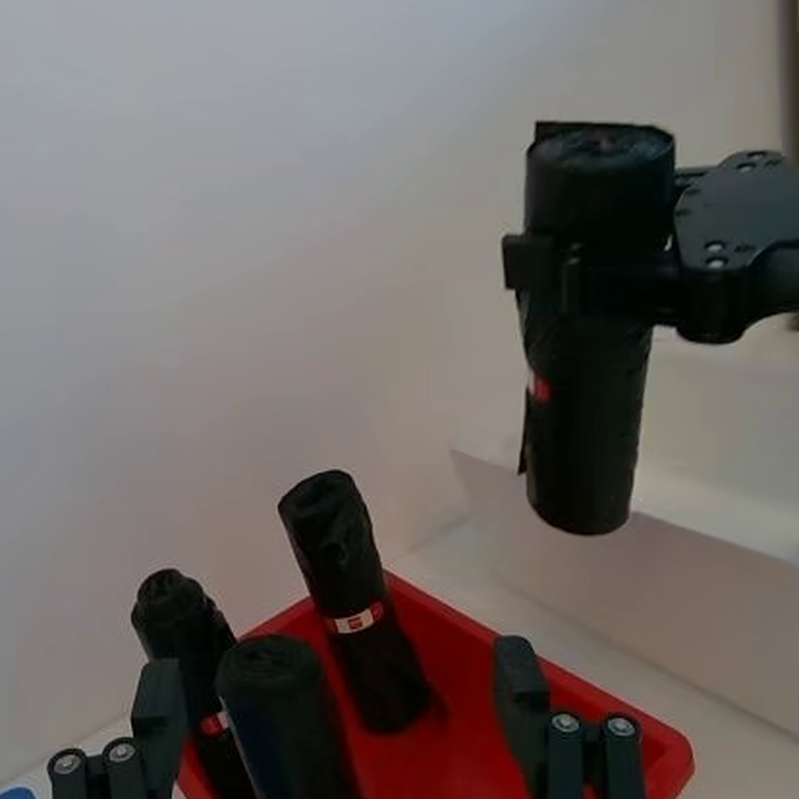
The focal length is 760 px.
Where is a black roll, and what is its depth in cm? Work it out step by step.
Location: (286, 726)
Edges: (240, 752), (338, 722)
Size in the image = √((338 − 240)² + (752 − 722)²) = 102 px
True size ≈ 3.8 cm
Depth = focal length × true size ÷ size in the image = 760 × 3.8 ÷ 102 = 28.3 cm
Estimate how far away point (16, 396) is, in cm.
47.1
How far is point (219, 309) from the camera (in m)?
0.53
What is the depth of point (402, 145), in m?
0.57
